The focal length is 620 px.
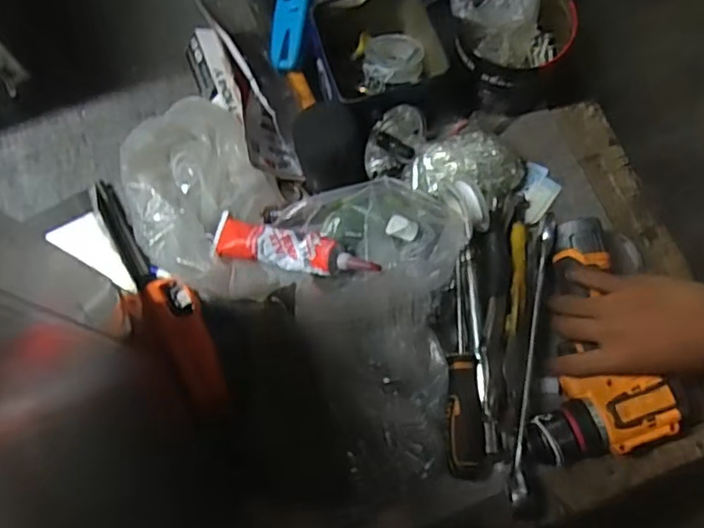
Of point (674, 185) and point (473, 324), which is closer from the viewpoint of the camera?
point (473, 324)

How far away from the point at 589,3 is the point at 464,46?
3.657ft

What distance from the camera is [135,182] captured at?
0.616 m

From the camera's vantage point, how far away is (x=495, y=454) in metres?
0.565

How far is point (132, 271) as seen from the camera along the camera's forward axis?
1.996ft

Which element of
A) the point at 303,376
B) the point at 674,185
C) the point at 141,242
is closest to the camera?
the point at 303,376

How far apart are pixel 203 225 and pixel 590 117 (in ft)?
1.413

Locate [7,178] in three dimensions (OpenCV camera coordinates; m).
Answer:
(-0.369, -0.092, 0.675)

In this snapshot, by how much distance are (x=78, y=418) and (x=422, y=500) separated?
0.983 feet

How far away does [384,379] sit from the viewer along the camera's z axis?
0.543 metres

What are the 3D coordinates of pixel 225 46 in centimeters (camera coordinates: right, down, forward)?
(-12.2, -21.1, 60.6)

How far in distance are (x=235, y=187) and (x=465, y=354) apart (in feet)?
0.912

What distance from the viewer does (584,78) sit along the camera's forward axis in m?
1.479

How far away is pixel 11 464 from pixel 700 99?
1739mm

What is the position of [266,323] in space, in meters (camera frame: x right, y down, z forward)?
(-0.075, 0.053, 0.549)

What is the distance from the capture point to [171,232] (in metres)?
0.605

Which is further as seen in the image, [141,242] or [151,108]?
[151,108]

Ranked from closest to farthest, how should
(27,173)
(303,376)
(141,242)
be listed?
(303,376), (141,242), (27,173)

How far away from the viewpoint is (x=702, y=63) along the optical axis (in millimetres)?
1714

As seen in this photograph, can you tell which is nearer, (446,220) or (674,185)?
(446,220)

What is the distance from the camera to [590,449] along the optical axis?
536 mm

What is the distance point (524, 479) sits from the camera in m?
0.527

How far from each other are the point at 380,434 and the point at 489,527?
0.129 meters
